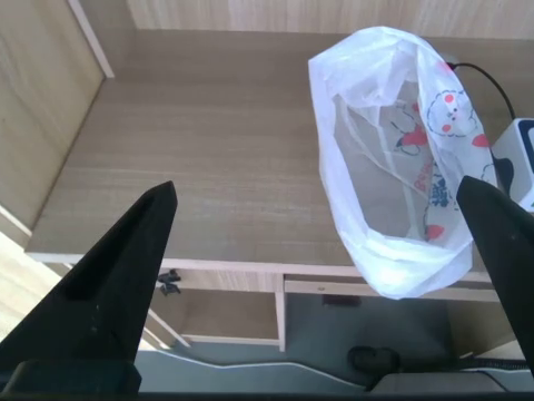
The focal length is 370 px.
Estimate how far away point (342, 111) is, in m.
0.553
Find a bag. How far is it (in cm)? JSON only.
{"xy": [404, 143], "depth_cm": 54.5}
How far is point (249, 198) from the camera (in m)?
0.496
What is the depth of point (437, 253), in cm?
35.4
